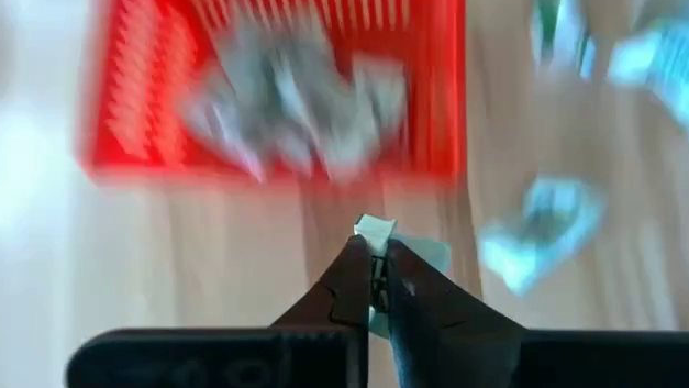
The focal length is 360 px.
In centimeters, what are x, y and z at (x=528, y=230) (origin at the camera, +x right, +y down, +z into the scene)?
(9.0, 1.8, 17.2)

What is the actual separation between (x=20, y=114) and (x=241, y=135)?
14.7 centimetres

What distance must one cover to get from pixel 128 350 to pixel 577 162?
20.3cm

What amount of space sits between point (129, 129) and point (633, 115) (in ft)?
0.807

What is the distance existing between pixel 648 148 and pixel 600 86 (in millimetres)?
40

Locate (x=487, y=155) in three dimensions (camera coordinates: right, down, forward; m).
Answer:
(0.074, -0.020, 0.184)

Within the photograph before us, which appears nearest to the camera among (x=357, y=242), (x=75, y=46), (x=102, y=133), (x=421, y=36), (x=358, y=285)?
(x=358, y=285)

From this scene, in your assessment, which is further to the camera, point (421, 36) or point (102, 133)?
point (421, 36)

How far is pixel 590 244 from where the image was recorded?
0.567 ft

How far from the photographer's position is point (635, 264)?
0.169 m

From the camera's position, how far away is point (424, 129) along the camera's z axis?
0.613 feet

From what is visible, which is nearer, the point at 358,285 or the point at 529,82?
the point at 358,285

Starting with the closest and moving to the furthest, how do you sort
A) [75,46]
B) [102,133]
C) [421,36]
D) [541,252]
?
[102,133], [541,252], [421,36], [75,46]

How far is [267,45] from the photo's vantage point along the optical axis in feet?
0.607

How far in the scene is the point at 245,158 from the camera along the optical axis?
18.5 cm

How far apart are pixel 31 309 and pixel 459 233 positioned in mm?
237

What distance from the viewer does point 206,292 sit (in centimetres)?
18.8

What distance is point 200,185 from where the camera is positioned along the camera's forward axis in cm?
19.7

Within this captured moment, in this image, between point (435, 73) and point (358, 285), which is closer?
point (358, 285)

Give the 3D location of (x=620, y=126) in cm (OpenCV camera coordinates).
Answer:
(14.2, -3.4, 18.0)

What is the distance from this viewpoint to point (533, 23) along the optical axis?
0.624ft

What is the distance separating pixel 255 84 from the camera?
18.1 cm

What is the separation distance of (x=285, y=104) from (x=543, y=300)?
0.530 ft
